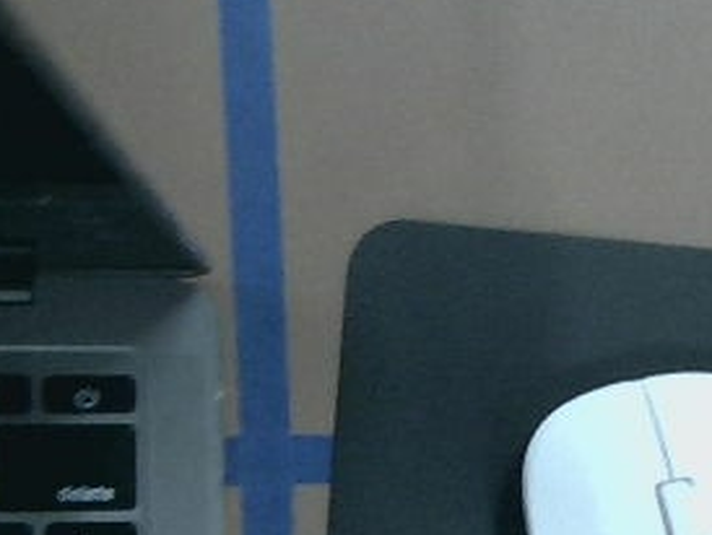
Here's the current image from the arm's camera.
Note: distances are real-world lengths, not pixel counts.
- Between pixel (495, 351) and pixel (635, 216), how far is it?
- 4.2 cm
- Camera-to-pixel (635, 216) range?
- 25.4 cm
- Checking: how far is pixel (268, 344) from pixel (492, 131)?
- 6.4 cm
- Judge whether pixel (287, 375) lies more than 10 cm away from the camera. Yes or no?
- yes
- Estimate how far from the lens pixel (705, 424) is.
- 24.3 cm
- At what distance from the camera does pixel (676, 125) appear?
- 25.4 cm
- does pixel (492, 131) sit further than 20 cm away from the lens
Yes or no?
- yes
- Can you tell how far pixel (268, 344) is from the camera?
- 25.4 cm
